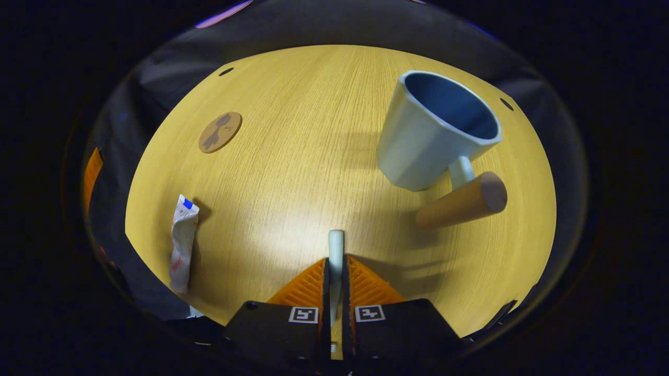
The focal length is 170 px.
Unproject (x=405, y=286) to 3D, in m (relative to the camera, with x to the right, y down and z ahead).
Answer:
(0.071, 0.108, 0.132)

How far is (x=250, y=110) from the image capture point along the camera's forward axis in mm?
206

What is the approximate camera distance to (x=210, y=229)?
15.5 cm

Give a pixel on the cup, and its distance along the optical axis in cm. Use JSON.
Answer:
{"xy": [436, 130], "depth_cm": 7.0}

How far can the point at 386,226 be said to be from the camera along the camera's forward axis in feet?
0.50

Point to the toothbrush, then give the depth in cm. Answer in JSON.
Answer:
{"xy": [335, 245], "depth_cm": 14.1}

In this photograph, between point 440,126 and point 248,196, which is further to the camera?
point 248,196

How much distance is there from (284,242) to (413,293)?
147 millimetres

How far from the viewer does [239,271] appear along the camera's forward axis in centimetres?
14.2

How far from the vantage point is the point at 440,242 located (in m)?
0.14

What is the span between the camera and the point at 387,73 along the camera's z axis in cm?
22.4

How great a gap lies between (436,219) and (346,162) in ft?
0.36

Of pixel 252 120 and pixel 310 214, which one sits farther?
pixel 252 120

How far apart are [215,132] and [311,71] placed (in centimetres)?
21.4

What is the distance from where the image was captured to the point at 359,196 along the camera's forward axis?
0.529 feet

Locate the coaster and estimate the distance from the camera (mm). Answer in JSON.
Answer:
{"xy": [220, 132], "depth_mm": 191}

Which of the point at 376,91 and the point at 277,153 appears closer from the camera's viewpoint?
the point at 277,153

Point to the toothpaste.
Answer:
(183, 243)

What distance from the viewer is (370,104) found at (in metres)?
0.20

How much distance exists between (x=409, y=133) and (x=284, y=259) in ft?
0.52

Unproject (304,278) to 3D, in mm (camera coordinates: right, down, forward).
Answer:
(-21, 69, 102)
